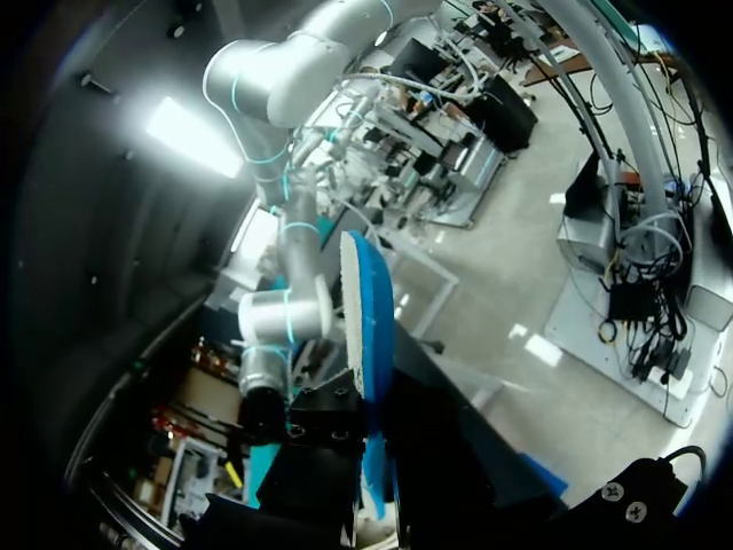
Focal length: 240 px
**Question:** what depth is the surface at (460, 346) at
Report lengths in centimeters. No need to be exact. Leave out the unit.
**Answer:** 129

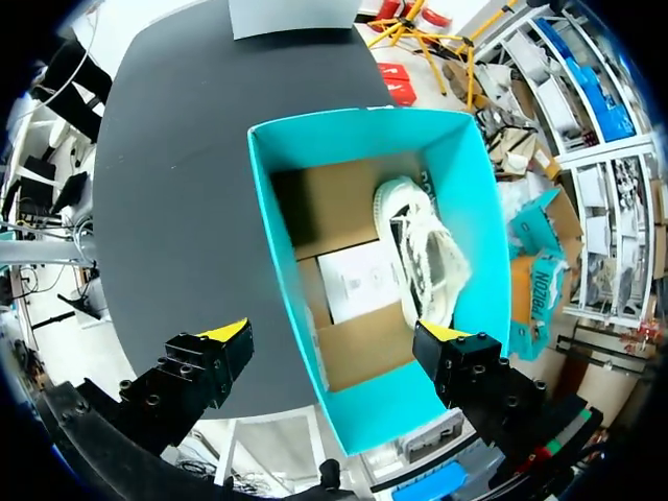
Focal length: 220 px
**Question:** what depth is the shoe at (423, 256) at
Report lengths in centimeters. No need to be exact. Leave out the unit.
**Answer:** 27

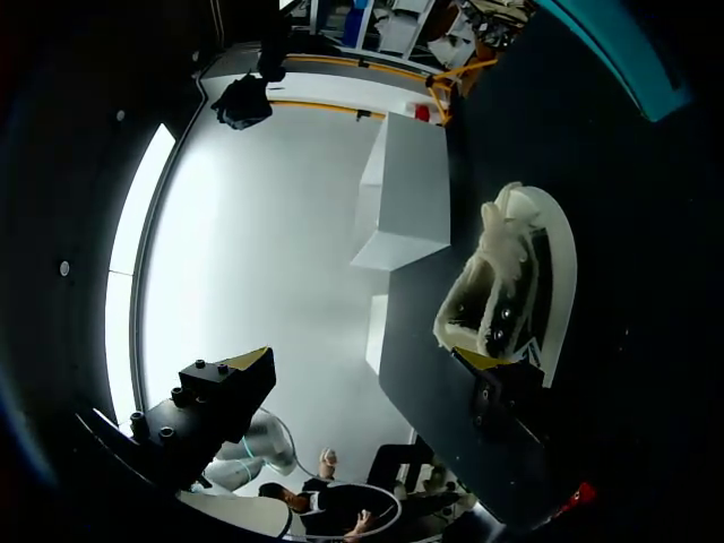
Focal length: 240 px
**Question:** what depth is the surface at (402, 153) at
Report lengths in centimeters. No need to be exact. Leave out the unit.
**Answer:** 43

